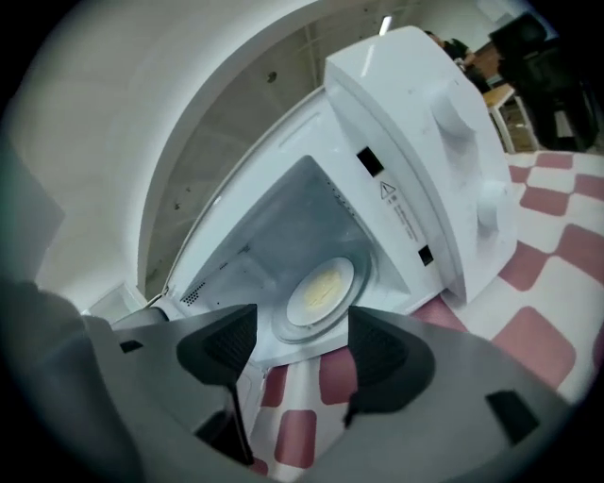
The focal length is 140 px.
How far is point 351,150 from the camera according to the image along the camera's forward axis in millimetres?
94

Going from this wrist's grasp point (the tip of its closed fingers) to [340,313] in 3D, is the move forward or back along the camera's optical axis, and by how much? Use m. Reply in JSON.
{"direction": "forward", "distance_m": 0.073}

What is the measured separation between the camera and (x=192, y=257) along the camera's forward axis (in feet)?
0.463

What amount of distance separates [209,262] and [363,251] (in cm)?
25.3

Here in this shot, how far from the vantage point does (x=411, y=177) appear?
0.081 metres

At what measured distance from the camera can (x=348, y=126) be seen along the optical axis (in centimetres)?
8.8

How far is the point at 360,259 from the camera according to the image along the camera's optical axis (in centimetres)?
24.1

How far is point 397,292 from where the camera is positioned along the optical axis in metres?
0.144

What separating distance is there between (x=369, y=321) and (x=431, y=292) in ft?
0.434

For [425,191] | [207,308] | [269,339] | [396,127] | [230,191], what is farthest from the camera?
[269,339]

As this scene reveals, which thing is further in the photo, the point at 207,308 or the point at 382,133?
the point at 207,308

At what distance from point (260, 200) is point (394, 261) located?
0.431 feet

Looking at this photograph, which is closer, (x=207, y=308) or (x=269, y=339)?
(x=207, y=308)

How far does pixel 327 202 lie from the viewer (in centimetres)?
35.3

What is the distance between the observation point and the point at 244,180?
0.358 ft

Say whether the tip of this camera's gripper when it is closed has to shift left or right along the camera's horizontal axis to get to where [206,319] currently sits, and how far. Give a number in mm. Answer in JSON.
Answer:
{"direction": "left", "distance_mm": 40}

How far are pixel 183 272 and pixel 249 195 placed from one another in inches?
5.60

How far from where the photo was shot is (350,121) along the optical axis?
3.28 inches

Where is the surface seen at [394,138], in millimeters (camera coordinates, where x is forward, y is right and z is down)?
(67, 55, -60)

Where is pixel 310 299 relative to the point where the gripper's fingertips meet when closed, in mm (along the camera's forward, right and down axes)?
(143, 22, 61)

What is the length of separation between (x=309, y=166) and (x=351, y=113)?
0.051 metres

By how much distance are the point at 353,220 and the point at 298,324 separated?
27.7 cm

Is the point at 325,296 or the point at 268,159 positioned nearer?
the point at 268,159

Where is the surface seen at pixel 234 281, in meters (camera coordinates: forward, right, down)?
(0.321, -0.167, 0.107)

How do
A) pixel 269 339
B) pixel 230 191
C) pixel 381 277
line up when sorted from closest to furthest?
pixel 230 191 < pixel 381 277 < pixel 269 339

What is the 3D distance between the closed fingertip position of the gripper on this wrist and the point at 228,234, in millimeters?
89

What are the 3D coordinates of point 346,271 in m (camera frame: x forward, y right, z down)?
(0.240, 0.076, 0.058)
